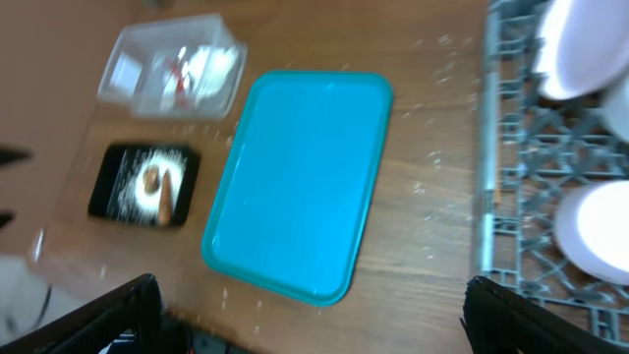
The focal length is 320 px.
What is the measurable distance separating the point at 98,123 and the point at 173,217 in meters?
0.457

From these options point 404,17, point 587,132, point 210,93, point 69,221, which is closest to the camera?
point 587,132

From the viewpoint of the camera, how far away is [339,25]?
664 mm

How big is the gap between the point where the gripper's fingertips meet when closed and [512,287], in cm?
42.7

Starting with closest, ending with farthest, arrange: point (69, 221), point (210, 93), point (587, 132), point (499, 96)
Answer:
point (587, 132), point (499, 96), point (210, 93), point (69, 221)

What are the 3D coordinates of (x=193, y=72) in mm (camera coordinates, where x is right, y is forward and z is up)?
(-267, 716, 233)

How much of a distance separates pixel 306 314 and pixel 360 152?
0.938 ft

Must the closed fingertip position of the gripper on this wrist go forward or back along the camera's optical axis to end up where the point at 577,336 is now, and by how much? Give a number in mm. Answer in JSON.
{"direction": "back", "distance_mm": 35}

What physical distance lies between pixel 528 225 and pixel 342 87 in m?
0.383

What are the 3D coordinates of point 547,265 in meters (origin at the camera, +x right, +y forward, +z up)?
(0.304, 0.406, -0.116)

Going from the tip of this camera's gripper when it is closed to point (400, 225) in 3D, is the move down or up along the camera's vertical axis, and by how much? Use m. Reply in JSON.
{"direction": "down", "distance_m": 0.044}

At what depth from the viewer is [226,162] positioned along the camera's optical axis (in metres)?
0.671

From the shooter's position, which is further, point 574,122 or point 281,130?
point 281,130

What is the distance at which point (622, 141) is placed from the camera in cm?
40.4

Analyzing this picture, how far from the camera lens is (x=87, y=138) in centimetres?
88.0

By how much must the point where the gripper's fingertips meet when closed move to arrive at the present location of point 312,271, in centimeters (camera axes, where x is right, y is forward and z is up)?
(0.1, 44.0, -12.6)

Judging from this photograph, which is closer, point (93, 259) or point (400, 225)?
point (400, 225)

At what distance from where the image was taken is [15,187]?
765mm

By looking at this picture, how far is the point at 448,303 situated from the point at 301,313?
229mm

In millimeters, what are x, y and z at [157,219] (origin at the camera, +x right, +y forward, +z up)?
(-334, 690, -96)

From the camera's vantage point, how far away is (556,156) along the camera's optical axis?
435 millimetres

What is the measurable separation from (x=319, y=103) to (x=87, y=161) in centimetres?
66.6

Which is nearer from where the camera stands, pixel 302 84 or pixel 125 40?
pixel 302 84

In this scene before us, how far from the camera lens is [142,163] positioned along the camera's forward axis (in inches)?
29.89

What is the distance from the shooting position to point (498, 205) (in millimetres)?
454

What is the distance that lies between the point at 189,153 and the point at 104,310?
64.5 cm

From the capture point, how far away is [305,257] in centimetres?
54.6
